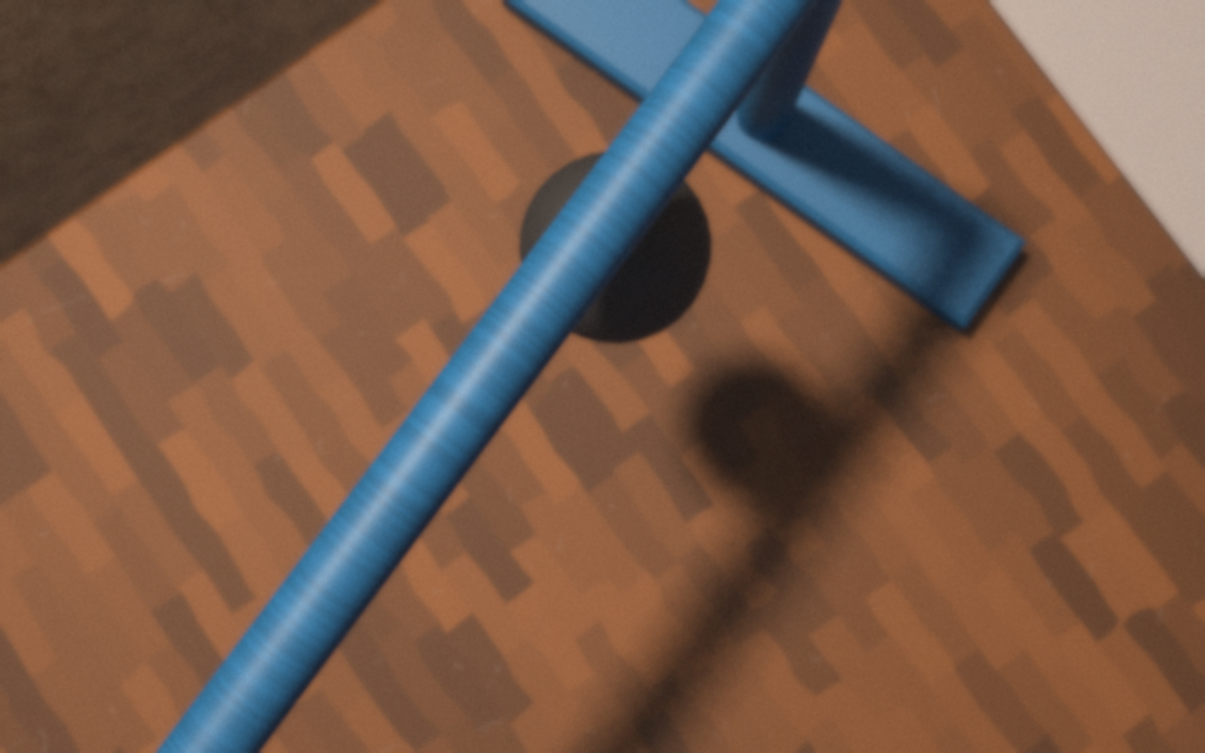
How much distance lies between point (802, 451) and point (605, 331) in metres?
0.138

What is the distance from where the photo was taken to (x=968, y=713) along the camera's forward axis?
16.62 inches

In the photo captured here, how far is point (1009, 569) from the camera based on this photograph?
1.399 ft

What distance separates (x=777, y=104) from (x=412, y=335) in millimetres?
122

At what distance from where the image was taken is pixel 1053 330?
43.3 centimetres

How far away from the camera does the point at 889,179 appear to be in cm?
42.5

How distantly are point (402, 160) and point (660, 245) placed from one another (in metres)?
0.160

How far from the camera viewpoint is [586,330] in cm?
30.9

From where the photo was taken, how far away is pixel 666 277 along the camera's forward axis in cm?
30.0

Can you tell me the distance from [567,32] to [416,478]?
204mm

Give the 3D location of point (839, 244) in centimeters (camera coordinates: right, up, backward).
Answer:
(6.7, 3.7, -43.2)

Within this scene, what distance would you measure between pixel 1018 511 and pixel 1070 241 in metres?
0.079

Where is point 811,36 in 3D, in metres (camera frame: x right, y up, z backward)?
(0.046, 0.075, -0.337)

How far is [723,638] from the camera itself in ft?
1.392

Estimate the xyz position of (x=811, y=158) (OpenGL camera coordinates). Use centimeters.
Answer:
(5.8, 6.1, -42.6)

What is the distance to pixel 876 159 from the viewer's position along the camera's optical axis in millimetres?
426

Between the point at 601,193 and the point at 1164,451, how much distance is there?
23.3cm

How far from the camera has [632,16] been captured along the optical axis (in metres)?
0.430
